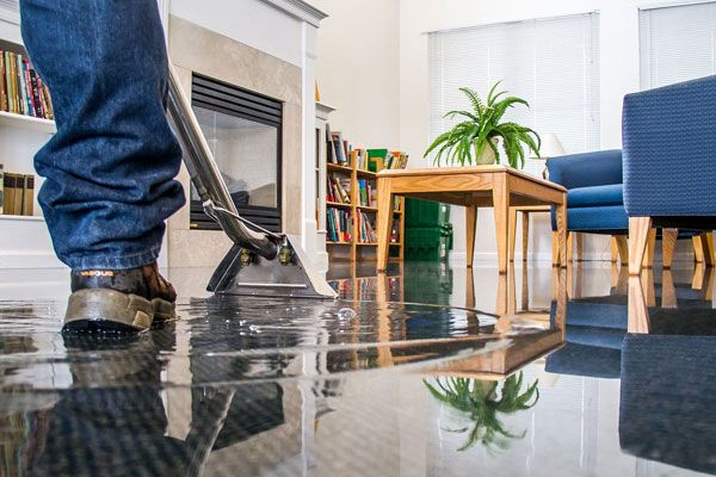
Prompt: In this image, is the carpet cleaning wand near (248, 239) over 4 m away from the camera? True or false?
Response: False

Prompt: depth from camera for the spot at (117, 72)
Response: 2.20 m

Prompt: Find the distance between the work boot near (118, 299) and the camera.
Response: 2.21 m

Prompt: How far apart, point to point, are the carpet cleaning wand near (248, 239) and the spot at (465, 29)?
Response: 4.76 m

